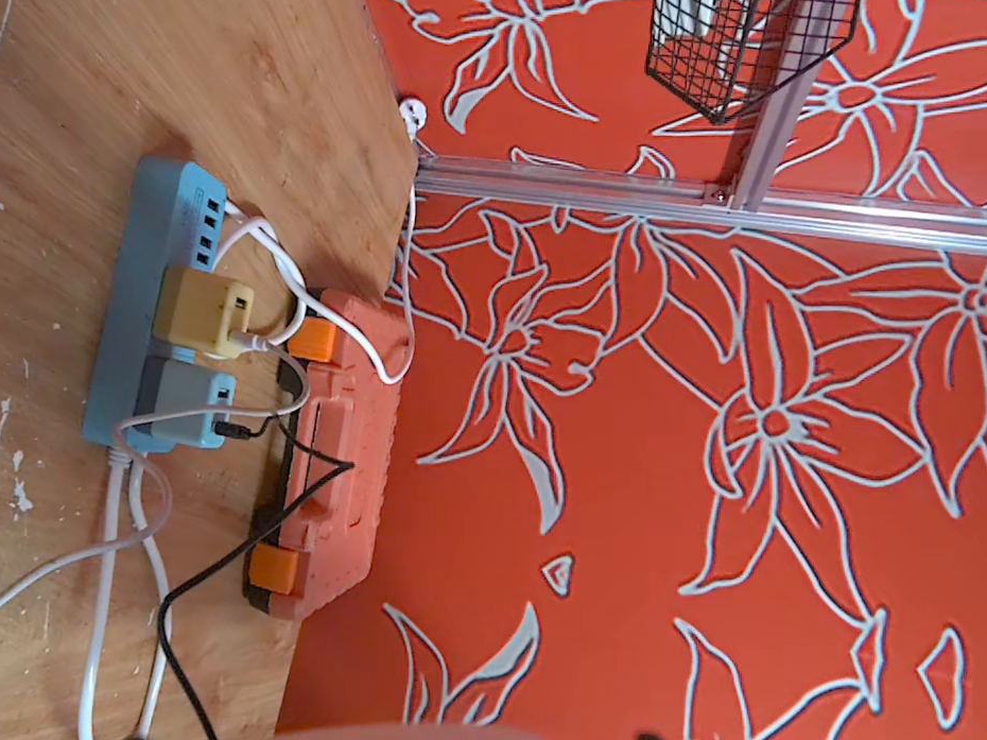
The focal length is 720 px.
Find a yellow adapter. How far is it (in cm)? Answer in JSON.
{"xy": [203, 305], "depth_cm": 39.2}
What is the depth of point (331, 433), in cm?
63.8
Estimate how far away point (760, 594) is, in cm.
75.2
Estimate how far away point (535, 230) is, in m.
0.947
